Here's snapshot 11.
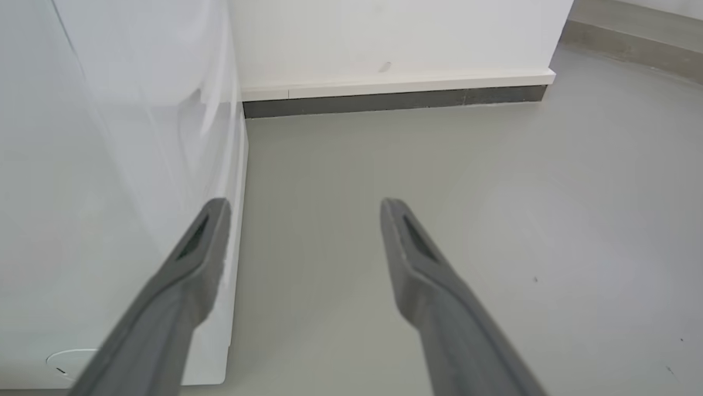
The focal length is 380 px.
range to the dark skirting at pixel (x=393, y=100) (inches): 34.3
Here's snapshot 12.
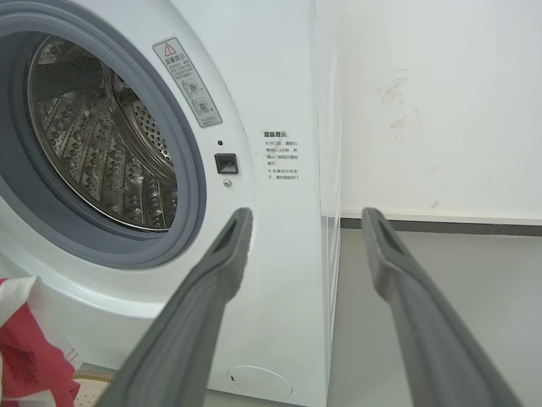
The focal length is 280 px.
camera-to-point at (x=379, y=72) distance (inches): 28.2
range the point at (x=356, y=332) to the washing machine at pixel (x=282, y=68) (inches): 23.9
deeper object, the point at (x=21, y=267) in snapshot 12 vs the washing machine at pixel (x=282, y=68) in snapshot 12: point at (x=21, y=267) in snapshot 12
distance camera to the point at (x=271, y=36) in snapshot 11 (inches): 29.2
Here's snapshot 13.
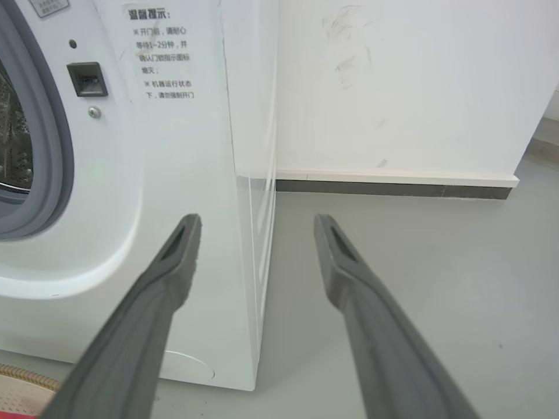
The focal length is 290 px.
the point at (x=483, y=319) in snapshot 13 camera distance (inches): 23.2
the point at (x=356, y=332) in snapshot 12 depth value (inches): 24.7
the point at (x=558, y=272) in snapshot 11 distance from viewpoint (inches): 23.9
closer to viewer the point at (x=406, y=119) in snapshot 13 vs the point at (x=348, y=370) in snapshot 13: point at (x=348, y=370) in snapshot 13
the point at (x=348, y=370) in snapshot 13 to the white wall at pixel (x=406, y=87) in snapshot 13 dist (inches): 25.3
